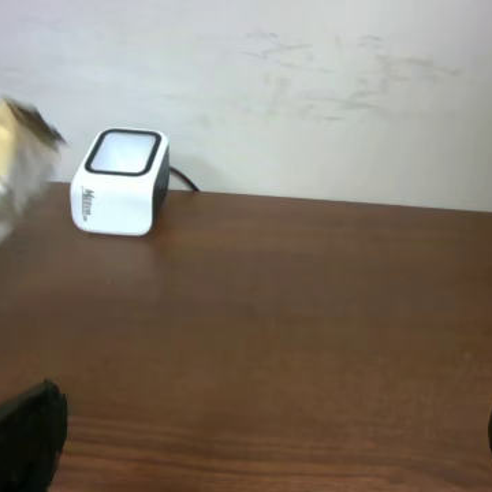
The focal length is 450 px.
Question: After going 20 cm forward, am I still short of the white barcode scanner? (yes/no)
Answer: Yes.

Question: To center the gripper on the white barcode scanner, go left or right?
Answer: Left.

